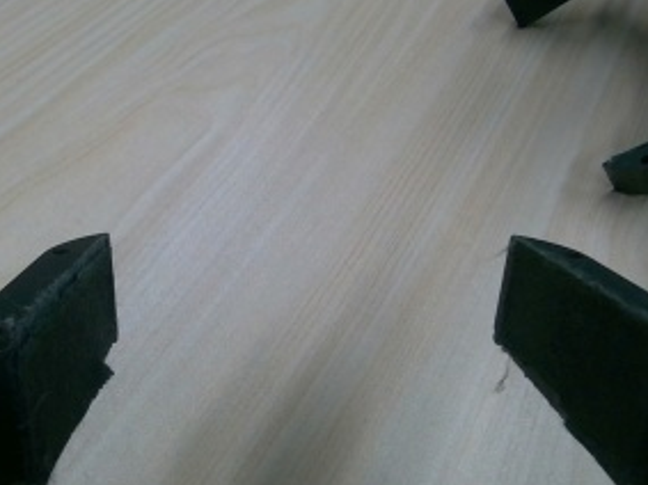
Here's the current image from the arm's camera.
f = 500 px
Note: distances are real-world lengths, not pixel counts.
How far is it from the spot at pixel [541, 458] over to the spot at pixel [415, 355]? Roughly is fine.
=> 4cm
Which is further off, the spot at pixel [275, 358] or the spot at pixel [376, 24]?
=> the spot at pixel [376, 24]
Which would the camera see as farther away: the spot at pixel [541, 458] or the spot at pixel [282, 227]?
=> the spot at pixel [282, 227]
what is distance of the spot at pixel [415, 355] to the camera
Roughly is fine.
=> 16cm
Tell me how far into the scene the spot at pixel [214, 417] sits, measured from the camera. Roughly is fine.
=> 14cm
